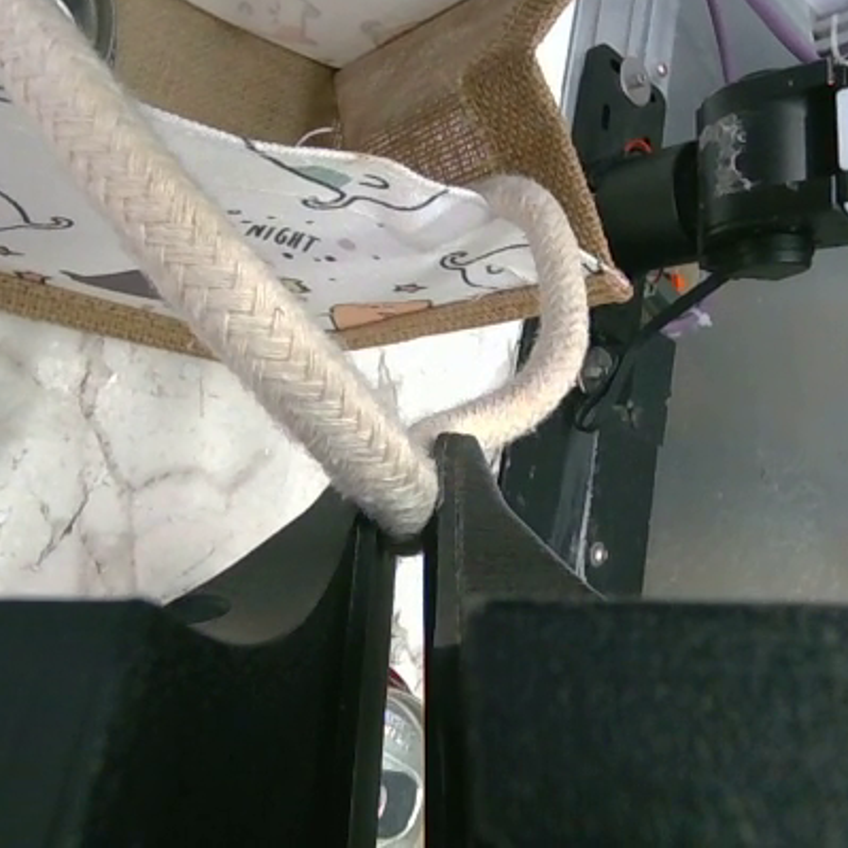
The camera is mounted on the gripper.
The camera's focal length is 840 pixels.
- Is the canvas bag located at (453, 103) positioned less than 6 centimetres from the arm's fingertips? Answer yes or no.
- no
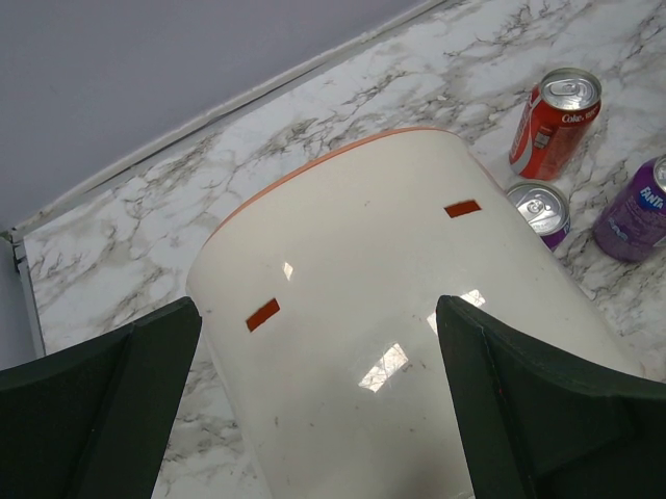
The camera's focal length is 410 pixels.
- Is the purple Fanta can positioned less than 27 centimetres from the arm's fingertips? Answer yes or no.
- no
